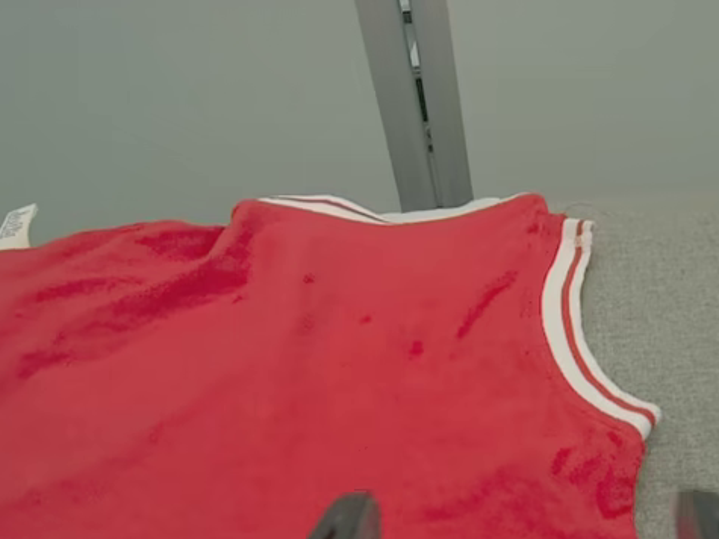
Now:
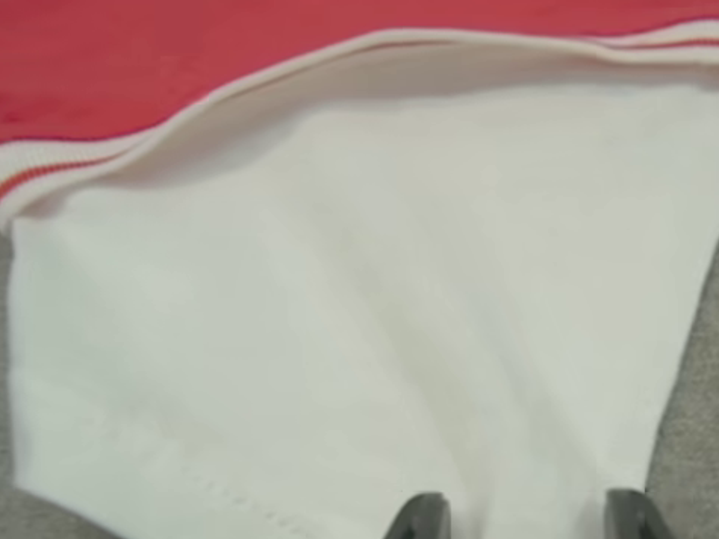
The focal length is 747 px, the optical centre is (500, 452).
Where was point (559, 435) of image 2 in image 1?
out of view
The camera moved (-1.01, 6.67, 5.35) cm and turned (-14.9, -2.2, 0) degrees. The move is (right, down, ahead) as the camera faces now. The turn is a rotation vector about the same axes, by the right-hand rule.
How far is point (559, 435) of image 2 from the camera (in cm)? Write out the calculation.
In image 1: out of view, so can't triangulate
Estimated depth ≈ 10.7 cm
